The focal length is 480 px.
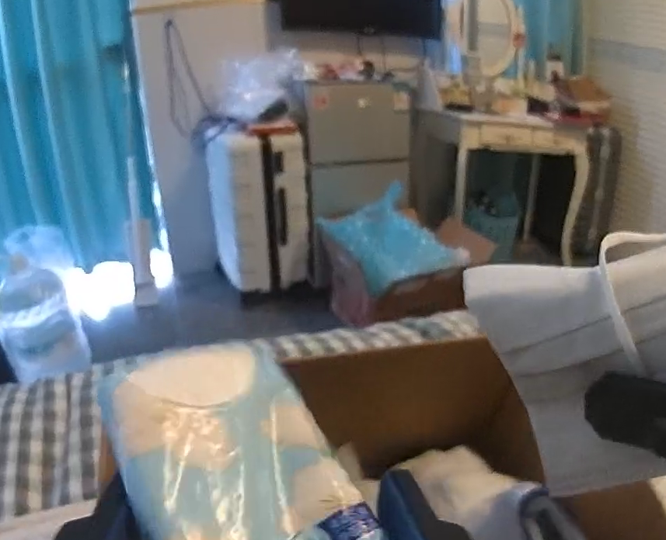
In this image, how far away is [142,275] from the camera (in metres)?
1.838

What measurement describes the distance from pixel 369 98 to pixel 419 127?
436 mm

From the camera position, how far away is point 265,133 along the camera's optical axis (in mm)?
1534

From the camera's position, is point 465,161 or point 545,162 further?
point 545,162

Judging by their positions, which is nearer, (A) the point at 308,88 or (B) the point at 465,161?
(A) the point at 308,88

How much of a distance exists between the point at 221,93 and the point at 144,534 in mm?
1882

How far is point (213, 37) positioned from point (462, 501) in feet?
6.164

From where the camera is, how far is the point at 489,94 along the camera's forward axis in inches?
76.21

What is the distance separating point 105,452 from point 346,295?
145.0 centimetres

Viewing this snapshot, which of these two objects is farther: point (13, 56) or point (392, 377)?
point (13, 56)

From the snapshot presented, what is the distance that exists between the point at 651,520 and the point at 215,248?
6.516 ft

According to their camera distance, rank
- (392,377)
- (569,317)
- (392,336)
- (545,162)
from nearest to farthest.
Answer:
1. (569,317)
2. (392,377)
3. (392,336)
4. (545,162)

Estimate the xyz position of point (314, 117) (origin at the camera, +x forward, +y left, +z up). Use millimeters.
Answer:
(1584, 50, 522)

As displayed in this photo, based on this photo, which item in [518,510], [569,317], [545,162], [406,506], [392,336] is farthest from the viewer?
[545,162]

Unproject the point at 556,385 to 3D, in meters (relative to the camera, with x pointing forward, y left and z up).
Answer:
(0.122, -0.064, -0.029)

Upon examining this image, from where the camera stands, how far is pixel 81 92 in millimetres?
1643

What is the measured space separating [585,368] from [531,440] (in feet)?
0.480

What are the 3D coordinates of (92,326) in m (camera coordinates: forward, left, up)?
(1.648, 0.907, -0.192)

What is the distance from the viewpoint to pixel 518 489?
0.157 m

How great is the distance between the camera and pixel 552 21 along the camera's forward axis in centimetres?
205.7

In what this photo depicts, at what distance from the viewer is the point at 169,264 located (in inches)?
78.55

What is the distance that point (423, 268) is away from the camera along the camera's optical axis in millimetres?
1388

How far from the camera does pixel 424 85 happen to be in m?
1.948
